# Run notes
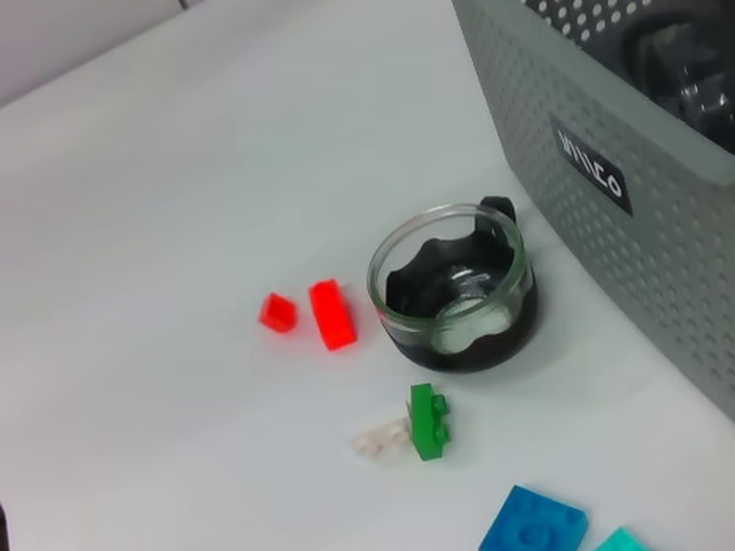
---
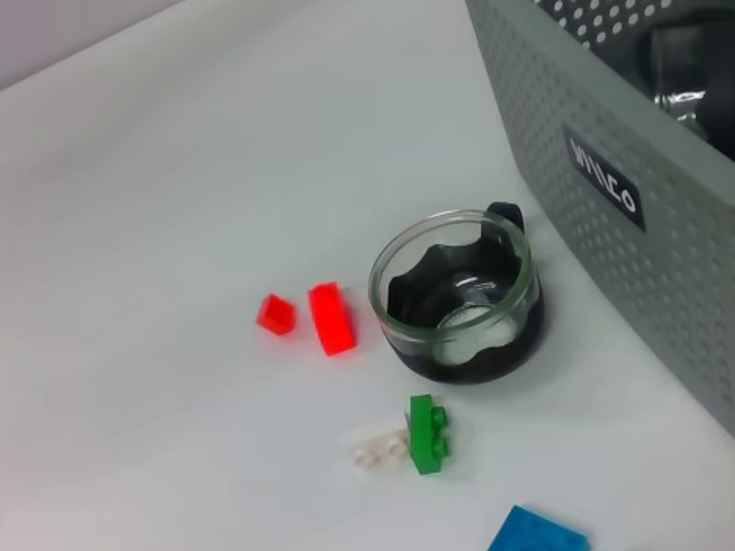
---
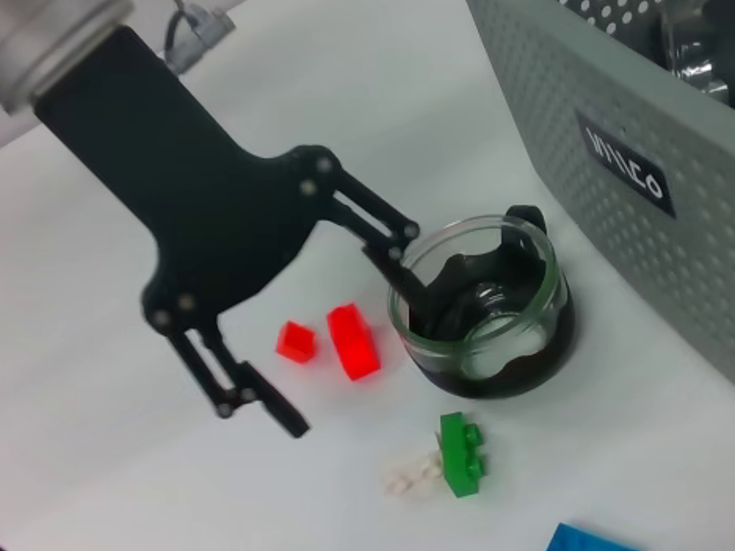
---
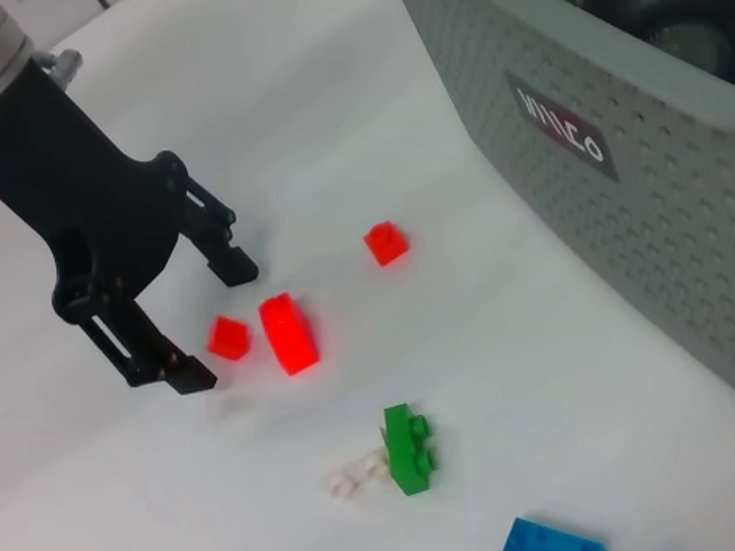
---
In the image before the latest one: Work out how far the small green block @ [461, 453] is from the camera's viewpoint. Approximately 14.8 inches.
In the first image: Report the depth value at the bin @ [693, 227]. The bin @ [693, 227] sits about 11.9 inches away.
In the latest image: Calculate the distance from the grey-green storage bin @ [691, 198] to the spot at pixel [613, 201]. Roughly 2.1 inches.
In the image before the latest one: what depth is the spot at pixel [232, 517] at 16.8 inches from the camera.
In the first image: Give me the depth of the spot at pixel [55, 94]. Roughly 31.9 inches from the viewpoint.
